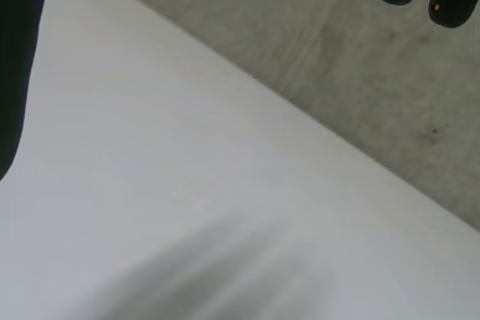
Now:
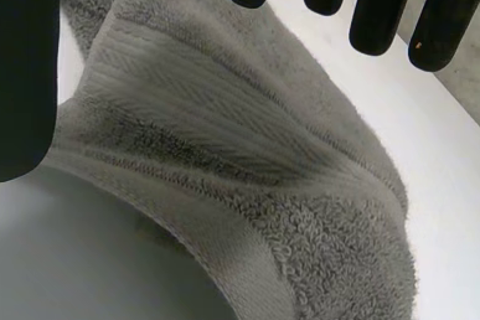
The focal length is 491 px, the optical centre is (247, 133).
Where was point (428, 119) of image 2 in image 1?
[396, 228]
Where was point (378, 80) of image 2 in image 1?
[333, 201]
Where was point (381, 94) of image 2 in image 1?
[340, 219]
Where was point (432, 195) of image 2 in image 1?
out of view
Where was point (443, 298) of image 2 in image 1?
out of view
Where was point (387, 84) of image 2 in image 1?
[344, 204]
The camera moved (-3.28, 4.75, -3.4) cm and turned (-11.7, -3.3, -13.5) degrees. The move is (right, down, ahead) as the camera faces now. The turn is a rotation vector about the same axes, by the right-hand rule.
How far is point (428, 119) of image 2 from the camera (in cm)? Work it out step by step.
In image 1: (396, 228)
Lens distortion: small
With the camera's turn undone = (396, 228) rotated by (11.7, 3.3, 13.5) degrees = (408, 163)
Shift in y = 163 - 119 = 44 px
Pixels from centre = 163 - 133 = 30 px
Depth = (focal length * move down - pixels from centre * move ahead) / shift = (491 * 4.75 - 30 * (-3.4)) / 44 = (2332.25 - (-102)) / 44 = 2434.25 / 44 = 55.3 cm
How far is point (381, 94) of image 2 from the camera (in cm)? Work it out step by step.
In image 1: (340, 219)
Lens distortion: small
With the camera's turn undone = (340, 219) rotated by (11.7, 3.3, 13.5) degrees = (357, 142)
Shift in y = 142 - 94 = 48 px
Pixels from centre = 142 - 133 = 9 px
Depth = (focal length * move down - pixels from centre * move ahead) / shift = (491 * 4.75 - 9 * (-3.4)) / 48 = (2332.25 - (-30.6)) / 48 = 2362.85 / 48 = 49.2 cm
